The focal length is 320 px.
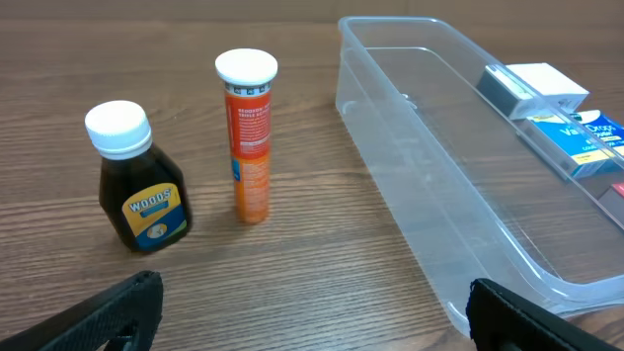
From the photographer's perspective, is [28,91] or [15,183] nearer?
[15,183]

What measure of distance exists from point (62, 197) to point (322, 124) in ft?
0.832

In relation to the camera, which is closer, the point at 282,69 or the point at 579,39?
the point at 282,69

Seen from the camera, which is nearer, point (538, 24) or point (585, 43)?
point (585, 43)

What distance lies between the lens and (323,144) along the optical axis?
34.3cm

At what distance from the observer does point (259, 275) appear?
23.5 cm

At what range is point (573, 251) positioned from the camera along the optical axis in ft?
0.884

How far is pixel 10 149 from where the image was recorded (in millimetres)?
294

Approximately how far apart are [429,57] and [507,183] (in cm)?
16.2

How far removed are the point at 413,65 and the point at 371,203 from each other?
0.612ft

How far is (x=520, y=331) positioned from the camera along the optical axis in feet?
0.235

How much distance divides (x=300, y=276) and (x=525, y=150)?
23.6 cm

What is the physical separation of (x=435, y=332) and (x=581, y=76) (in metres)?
0.559

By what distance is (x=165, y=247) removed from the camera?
24.2cm

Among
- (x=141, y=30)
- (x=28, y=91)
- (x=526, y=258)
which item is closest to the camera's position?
(x=526, y=258)

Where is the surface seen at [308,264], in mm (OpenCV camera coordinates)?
(-3, 68, 245)

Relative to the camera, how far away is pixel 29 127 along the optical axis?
317mm

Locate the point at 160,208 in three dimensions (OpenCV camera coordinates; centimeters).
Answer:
(-10.1, 2.2, 21.3)

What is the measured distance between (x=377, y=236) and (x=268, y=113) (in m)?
0.143

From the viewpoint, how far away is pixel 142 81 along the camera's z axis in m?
0.391

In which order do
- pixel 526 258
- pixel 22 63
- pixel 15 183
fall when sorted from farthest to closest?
pixel 22 63 → pixel 15 183 → pixel 526 258

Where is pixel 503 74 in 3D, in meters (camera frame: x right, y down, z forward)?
(0.182, -0.096, 0.303)

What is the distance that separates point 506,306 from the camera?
7.7 centimetres
